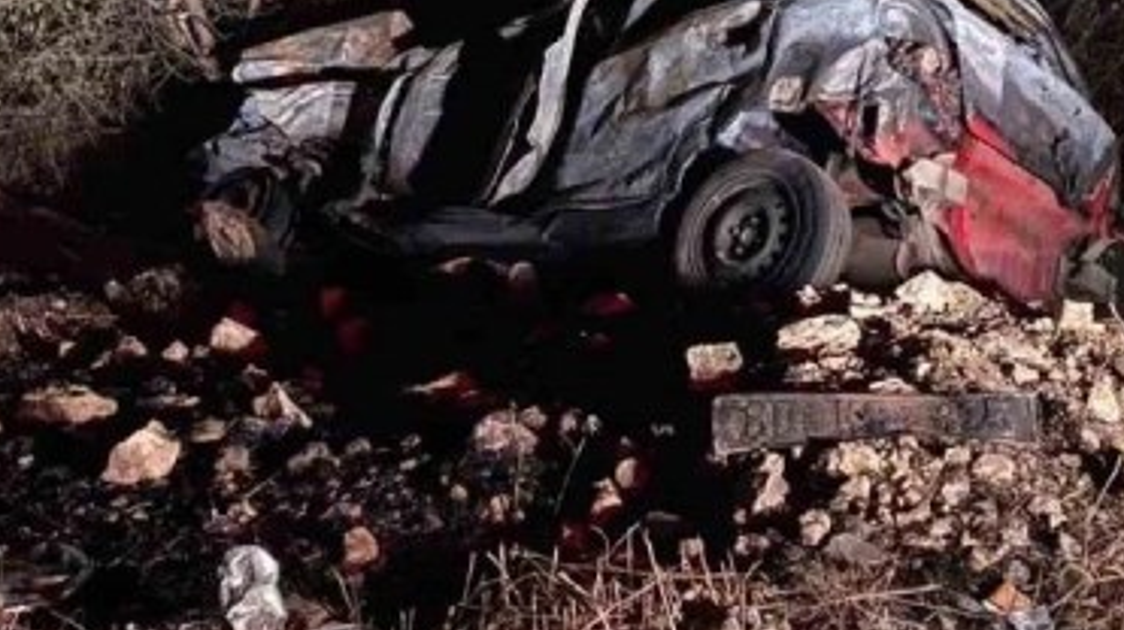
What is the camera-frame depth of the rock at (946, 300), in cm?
512.5
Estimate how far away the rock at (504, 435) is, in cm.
435.5
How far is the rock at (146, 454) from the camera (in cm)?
430.1
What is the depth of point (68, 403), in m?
4.65
